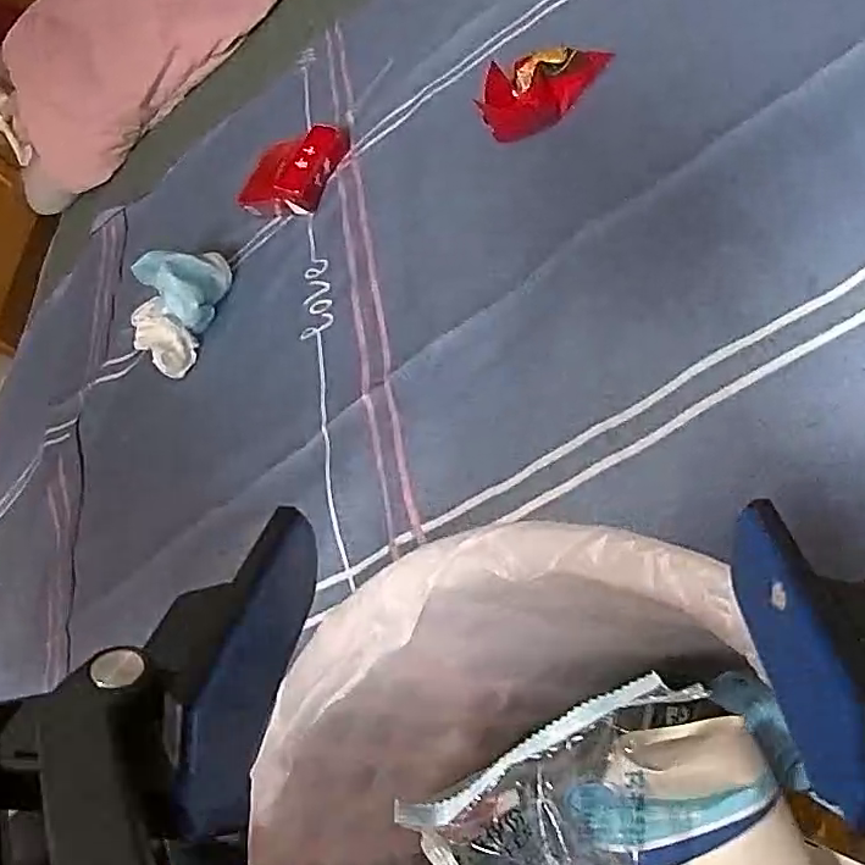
- Suppose the picture is mirrored left-to-right. Is the red wrapper then to the right or left of the white paper cup?
= right
- Which side of the red packet at 292,168 needs a block so the red wrapper can't slide sideways into it, left or right, from the camera's view?
= right
- With the least rotation, the arm should get the white paper cup off the edge of the image. Should the camera yaw right or left?
= left
- Does `assert z(the white paper cup) <= z(the red wrapper)` pass, with z the distance along the camera's optical axis?
= yes
- Comparing closeness to the camera, which of these claims is accurate: the white paper cup is nearer or the red wrapper is nearer?
= the white paper cup is nearer
